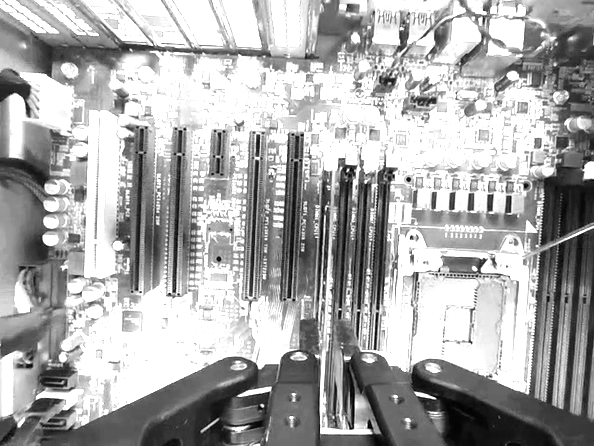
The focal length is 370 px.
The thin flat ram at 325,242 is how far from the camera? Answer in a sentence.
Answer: Measured from the camera, the thin flat ram at 325,242 is 19.5 centimeters away.
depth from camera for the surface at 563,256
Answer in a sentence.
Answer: The camera is separated from the surface at 563,256 by 19.8 centimeters.
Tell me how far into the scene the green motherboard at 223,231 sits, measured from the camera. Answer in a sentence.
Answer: The camera is separated from the green motherboard at 223,231 by 19.7 centimeters.
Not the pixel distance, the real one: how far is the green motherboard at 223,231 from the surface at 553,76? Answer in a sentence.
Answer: Going straight from the green motherboard at 223,231 to the surface at 553,76 covers 19.8 centimeters.
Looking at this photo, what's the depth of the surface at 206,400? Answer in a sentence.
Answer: The surface at 206,400 has a depth from the camera of 9.0 centimeters.
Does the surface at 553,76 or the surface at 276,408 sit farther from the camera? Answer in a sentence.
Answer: Depth comparison of the surface at 553,76 and the surface at 276,408: the farther is the surface at 553,76.
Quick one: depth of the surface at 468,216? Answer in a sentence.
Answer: The photo places the surface at 468,216 at a depth of 19.8 centimeters.
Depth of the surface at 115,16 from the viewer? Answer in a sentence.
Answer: From where the picture was taken, the surface at 115,16 is about 16.6 centimeters away.
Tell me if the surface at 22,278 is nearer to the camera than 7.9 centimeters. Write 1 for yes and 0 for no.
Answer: 0
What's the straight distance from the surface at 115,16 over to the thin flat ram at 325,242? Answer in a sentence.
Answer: The estimated distance from the thin flat ram at 325,242 to the surface at 115,16 is 14.7 centimeters.
